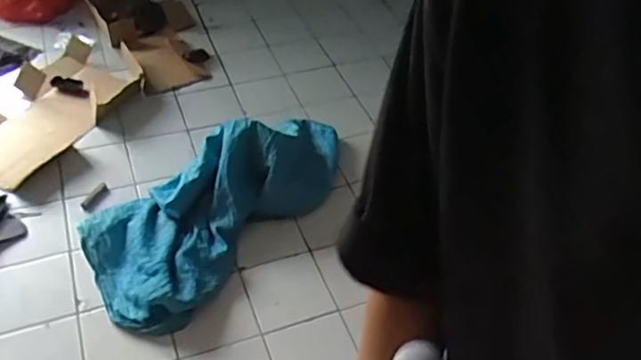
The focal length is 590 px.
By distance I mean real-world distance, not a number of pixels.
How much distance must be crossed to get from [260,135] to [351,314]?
1.813 feet

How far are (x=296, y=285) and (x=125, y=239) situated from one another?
45.7 centimetres

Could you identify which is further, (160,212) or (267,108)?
(267,108)

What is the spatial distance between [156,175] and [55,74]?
0.571 m

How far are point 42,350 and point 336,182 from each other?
887mm

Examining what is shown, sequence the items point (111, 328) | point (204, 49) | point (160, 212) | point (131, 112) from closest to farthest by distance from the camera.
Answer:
point (111, 328), point (160, 212), point (131, 112), point (204, 49)

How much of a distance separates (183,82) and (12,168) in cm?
63.4

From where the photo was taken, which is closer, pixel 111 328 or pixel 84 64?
pixel 111 328

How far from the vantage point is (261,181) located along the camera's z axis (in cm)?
164.6

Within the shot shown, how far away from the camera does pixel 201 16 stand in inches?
93.60

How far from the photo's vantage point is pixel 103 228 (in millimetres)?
1556

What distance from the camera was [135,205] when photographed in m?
1.608

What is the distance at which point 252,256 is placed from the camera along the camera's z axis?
5.081ft

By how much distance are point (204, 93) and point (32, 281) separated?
0.870 meters

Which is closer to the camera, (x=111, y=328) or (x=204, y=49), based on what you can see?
(x=111, y=328)

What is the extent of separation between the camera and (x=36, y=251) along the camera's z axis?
1545 millimetres

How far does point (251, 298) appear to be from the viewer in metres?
1.478

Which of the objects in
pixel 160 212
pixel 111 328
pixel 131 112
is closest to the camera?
pixel 111 328

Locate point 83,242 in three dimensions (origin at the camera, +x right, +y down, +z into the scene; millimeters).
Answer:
(-624, 165, 1555)

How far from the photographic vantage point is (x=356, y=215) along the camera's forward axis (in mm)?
348

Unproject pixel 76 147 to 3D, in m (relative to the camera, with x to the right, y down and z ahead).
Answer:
(-0.754, -0.100, 1.824)

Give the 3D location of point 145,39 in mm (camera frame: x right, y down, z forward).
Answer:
(-670, -537, 2262)

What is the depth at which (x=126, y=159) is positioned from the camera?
179.6 cm
